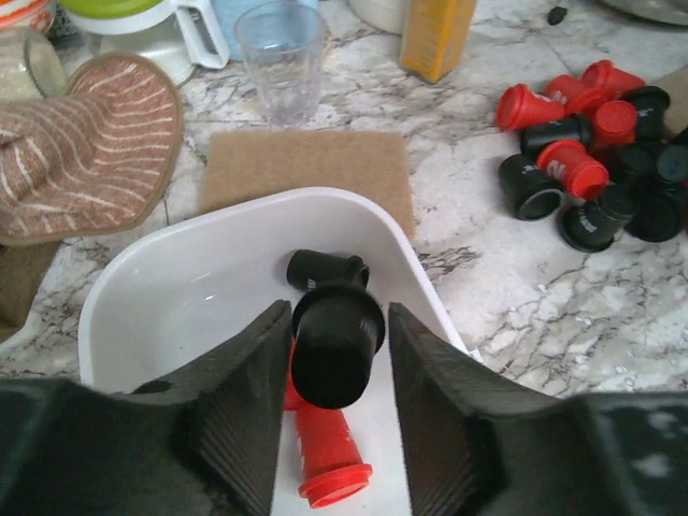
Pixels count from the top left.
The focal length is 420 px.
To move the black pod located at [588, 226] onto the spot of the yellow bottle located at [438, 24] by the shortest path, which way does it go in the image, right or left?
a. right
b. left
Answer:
b
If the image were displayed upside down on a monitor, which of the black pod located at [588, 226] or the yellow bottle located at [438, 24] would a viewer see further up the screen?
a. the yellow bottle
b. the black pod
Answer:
b
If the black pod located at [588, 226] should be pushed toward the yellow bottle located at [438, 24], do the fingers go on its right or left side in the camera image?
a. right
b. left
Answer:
a
